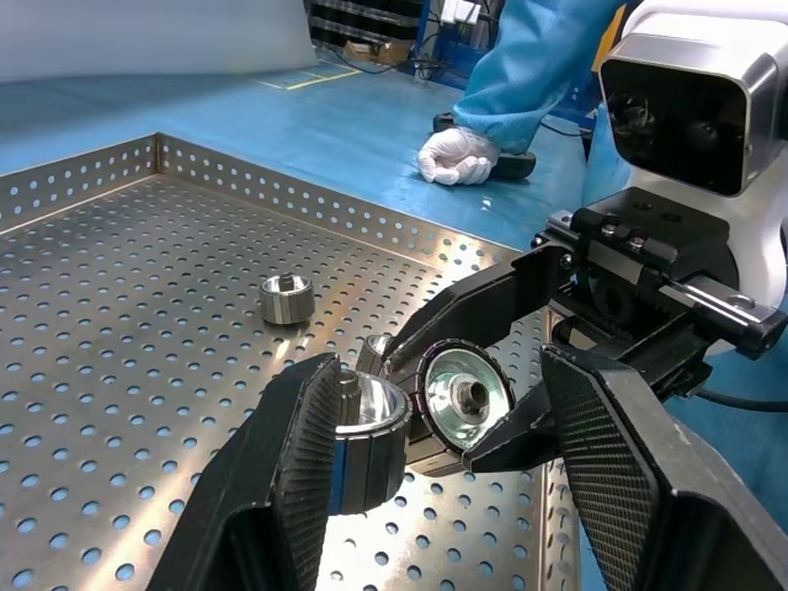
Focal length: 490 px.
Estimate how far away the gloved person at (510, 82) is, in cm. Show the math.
Physical size ~ 11.5 cm
Edges: (478, 63), (552, 106)
Apparent size = sqrt((552 - 478)**2 + (106 - 63)**2) = 86 px
Distance = focal length * physical size / apparent size = 490 * 11.5 / 86 = 65.5 cm
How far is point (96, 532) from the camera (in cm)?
19.4
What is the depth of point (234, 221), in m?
0.437
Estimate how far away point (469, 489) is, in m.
0.250
